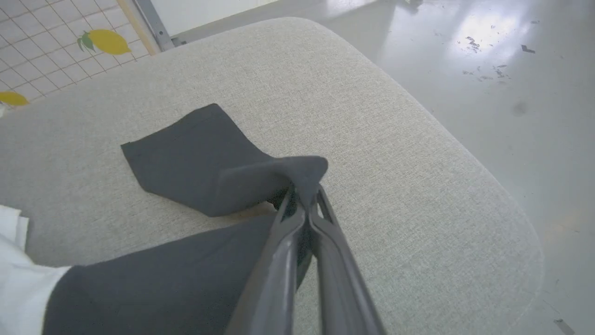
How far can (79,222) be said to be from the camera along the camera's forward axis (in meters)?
0.187

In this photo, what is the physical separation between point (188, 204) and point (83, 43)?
76.8 cm

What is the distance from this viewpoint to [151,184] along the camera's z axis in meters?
0.200

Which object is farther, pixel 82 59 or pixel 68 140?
pixel 82 59

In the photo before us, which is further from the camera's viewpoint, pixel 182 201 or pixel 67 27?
pixel 67 27

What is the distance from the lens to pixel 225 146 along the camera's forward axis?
0.217 m

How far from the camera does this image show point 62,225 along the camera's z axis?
0.187 m

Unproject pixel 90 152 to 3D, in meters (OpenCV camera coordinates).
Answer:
(-0.213, -0.014, 0.228)

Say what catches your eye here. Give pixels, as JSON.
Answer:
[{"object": "garment", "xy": [186, 158]}]

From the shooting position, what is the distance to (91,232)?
0.182 metres

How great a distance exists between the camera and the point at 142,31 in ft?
2.181

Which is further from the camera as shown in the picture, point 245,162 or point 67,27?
point 67,27

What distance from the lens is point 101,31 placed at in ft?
2.022

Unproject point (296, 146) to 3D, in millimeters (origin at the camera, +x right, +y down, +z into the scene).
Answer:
(-1, -18, 214)

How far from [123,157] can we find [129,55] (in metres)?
0.676

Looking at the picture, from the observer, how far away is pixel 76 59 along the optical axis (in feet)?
2.086

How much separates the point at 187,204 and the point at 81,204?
0.333 ft

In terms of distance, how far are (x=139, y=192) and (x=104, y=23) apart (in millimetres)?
707
